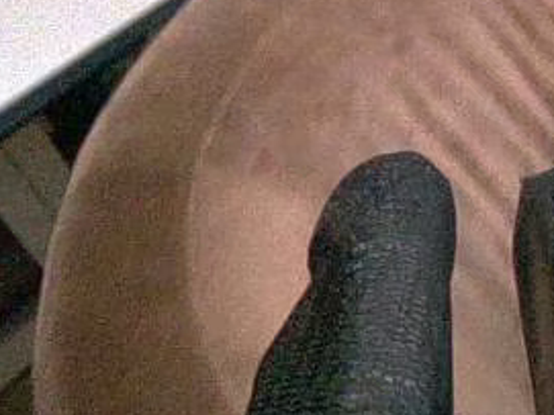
Question: More than 100 cm between the camera and the spot at pixel column 123, row 201?
Answer: no

Question: Give me the range from the camera to the spot at pixel column 426, row 103. I need it in cm. A rough figure will do.
Answer: 53

Question: Which one's nearer, the spot at pixel column 187, row 101 or the spot at pixel column 268, row 366?
Answer: spot at pixel column 268, row 366

Question: How far away from the viewer does the spot at pixel column 195, row 88 sit? I need it in cm. A rough figure will do.
Answer: 50

Question: Give me the depth of the spot at pixel column 93, row 187. I need it in cm. A rough figure will do.
Answer: 48

Question: What is the distance between the camera and the spot at pixel column 548, row 19? I need it in cm. A rough figure will do.
Answer: 58

